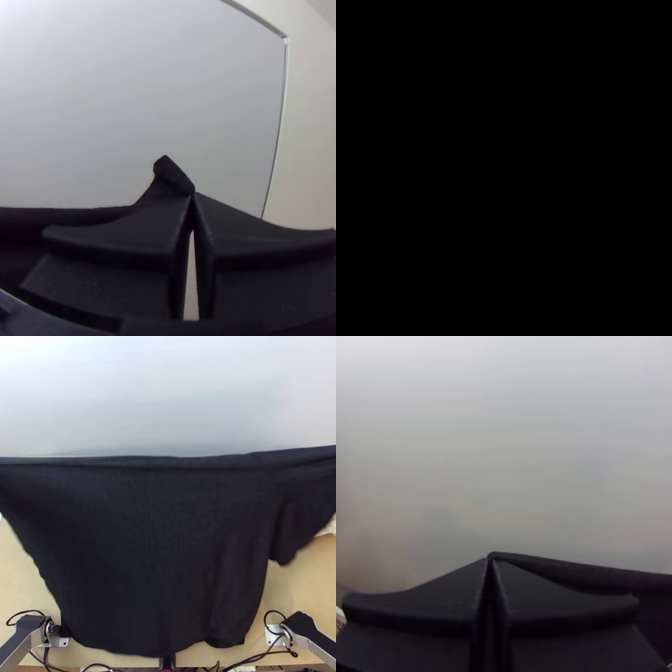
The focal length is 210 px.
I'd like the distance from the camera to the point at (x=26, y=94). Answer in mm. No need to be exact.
Somewhere near 476 mm.
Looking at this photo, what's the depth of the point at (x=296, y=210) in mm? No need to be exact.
Around 842 mm.
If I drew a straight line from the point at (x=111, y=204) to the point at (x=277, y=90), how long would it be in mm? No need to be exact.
Approximately 749 mm.
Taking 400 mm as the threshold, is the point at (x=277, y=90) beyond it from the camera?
yes
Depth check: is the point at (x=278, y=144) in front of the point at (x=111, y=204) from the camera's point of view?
no
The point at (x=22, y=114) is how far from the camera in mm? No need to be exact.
The camera is 480 mm from the point at (x=22, y=114).
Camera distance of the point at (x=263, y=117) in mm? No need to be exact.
729 mm from the camera.
